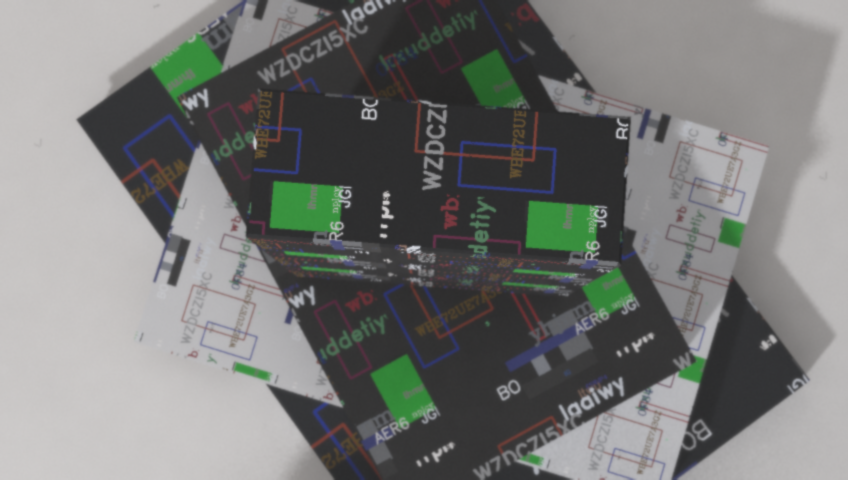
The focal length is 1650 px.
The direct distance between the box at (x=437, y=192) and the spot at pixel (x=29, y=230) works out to 28.3 centimeters.
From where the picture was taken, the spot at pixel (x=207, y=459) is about 64.4 centimeters away.
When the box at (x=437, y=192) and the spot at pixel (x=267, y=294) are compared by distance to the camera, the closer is the box at (x=437, y=192).
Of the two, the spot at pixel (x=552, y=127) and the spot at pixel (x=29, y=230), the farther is the spot at pixel (x=29, y=230).
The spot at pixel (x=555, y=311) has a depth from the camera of 58.3 centimeters.
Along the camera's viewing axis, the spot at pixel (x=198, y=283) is 61.1 centimeters out.
